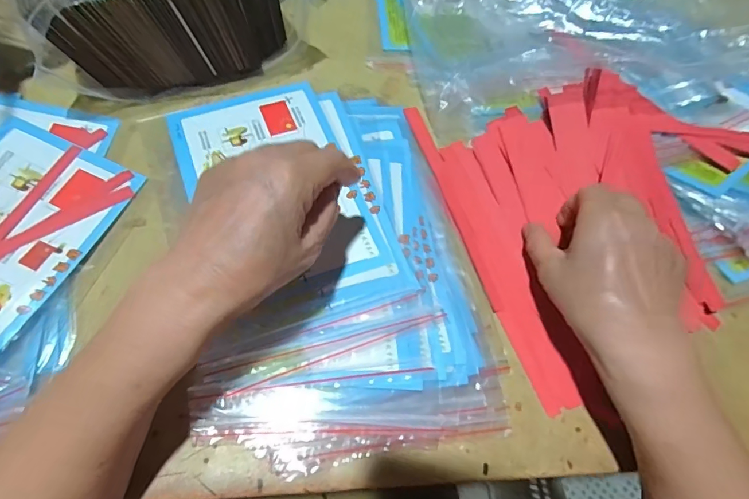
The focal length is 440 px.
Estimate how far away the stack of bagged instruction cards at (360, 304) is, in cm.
36.8
